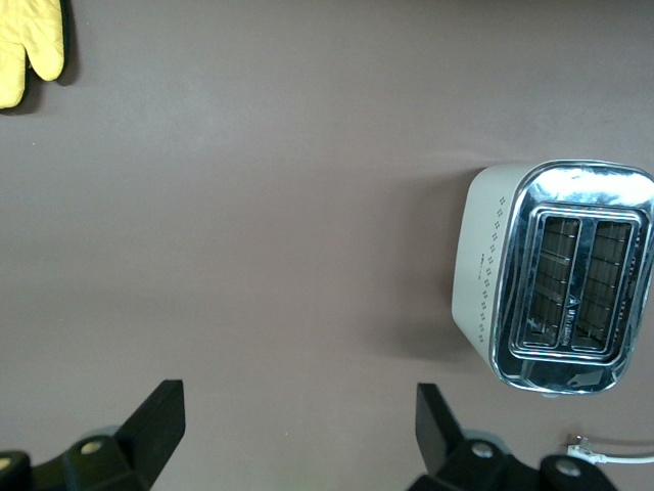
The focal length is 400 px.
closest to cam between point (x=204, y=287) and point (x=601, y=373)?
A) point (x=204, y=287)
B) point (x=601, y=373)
B)
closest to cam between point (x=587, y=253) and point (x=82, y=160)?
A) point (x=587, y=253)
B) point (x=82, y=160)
A)
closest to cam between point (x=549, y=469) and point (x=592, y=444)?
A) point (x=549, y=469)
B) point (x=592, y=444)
A)
